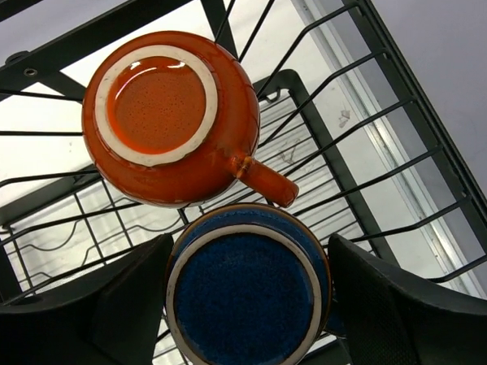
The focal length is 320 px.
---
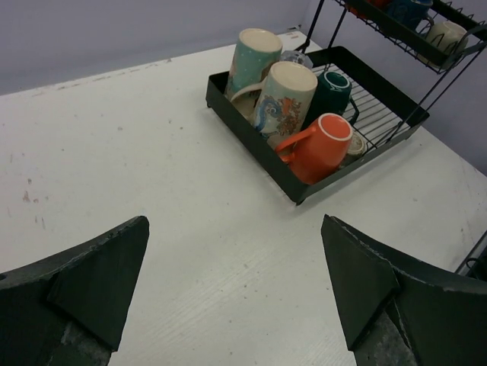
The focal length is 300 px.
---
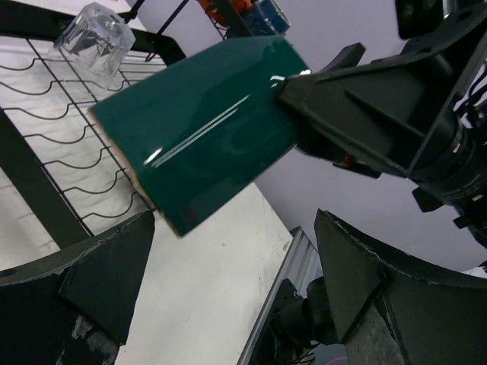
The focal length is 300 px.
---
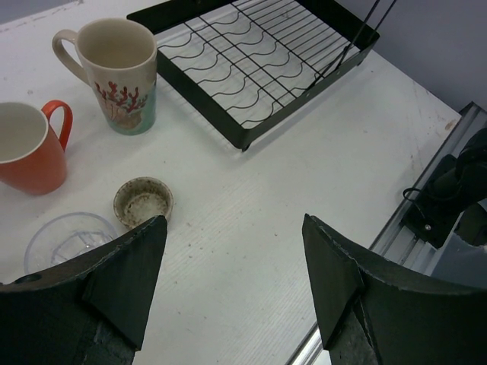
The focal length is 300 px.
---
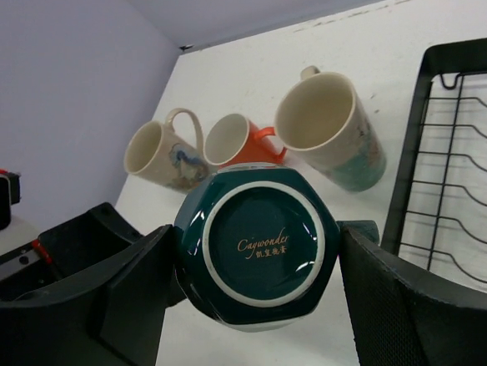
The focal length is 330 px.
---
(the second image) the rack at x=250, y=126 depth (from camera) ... 50.5 cm
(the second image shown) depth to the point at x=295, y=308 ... 40.8 cm
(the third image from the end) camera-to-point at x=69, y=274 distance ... 7.8 cm
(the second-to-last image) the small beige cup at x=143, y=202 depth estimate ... 40.4 cm
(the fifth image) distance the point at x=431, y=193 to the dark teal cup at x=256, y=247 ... 30.4 cm
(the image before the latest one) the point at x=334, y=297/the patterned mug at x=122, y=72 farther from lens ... The patterned mug at x=122, y=72
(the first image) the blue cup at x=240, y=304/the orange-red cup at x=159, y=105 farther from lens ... The orange-red cup
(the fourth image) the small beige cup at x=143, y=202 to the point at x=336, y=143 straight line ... 34.1 cm
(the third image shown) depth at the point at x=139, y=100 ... 13.5 cm
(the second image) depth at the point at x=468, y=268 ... 50.5 cm
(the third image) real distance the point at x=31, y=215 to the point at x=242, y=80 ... 28.5 cm
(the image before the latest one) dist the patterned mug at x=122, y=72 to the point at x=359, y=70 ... 50.3 cm
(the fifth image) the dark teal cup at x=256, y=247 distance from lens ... 12.3 cm
